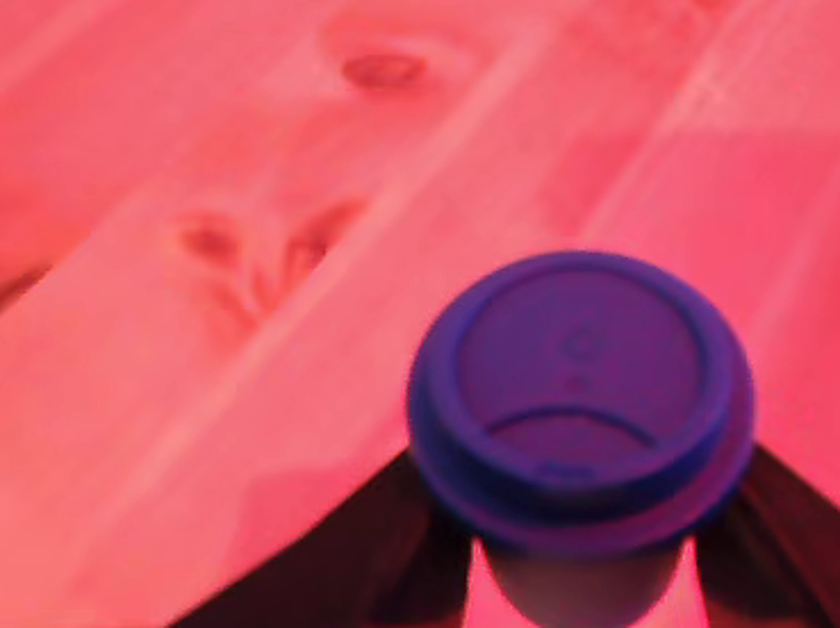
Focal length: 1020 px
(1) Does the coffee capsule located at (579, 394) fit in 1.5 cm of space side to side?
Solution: nope
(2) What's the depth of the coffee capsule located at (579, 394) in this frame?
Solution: 10.1 cm
